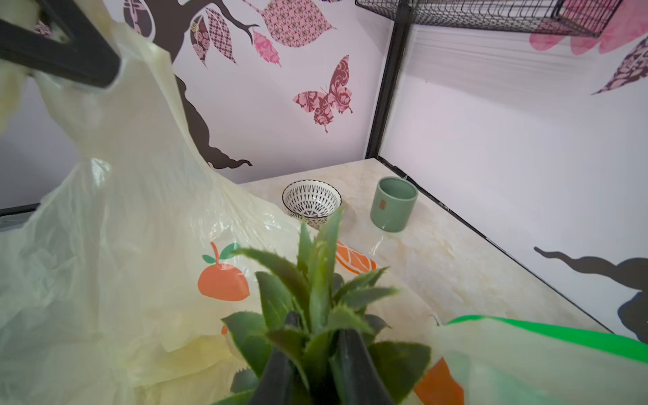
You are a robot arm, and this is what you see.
does pixel (504,309) sit further than 0.8 m away from the lens
A) No B) Yes
A

Using depth, how far is pixel (384,249) from pixel (527,263)?
A) 0.55 m B) 0.29 m
B

How far is pixel (522,218) away from pixel (387,239)?
A) 1.02 m B) 1.99 m C) 0.52 m D) 0.27 m
D

Which one's further back, pixel (522,218) or pixel (413,60)?
A) pixel (413,60) B) pixel (522,218)
A

